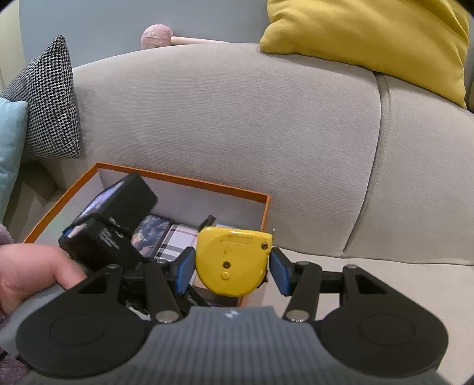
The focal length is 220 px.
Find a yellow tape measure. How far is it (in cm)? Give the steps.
Position in the image: (231, 257)
Edge pixels: (195, 258), (266, 266)
Size in pixels = √((266 − 195)² + (266 − 258)²) = 71 px
True size ≈ 3.8 cm
Distance = focal length × true size / size in pixels = 220 × 3.8 / 71 = 11.8 cm
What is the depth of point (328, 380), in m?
0.03
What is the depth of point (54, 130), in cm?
30.7
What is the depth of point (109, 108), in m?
0.32
